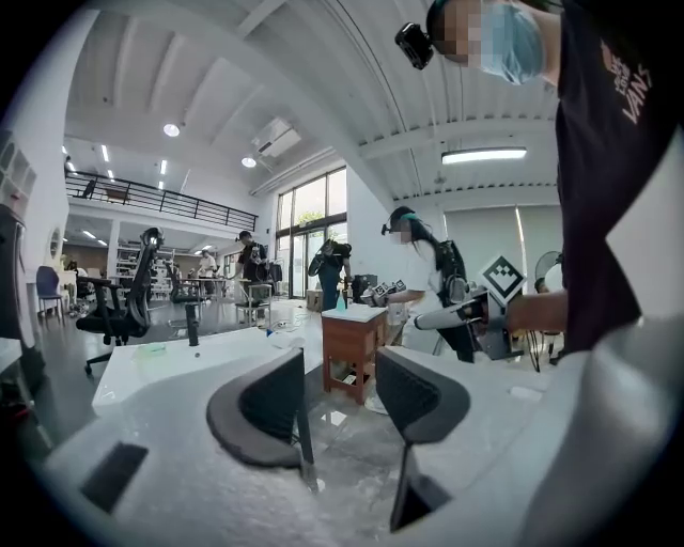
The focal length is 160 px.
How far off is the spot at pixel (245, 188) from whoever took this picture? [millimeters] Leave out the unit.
6015

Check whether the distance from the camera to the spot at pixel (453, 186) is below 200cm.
nope

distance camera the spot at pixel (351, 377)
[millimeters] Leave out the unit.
1357

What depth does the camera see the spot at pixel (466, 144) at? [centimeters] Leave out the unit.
161.1

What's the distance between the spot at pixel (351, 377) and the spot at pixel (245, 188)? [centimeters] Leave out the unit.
787.9

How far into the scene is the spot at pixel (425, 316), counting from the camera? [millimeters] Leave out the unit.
244

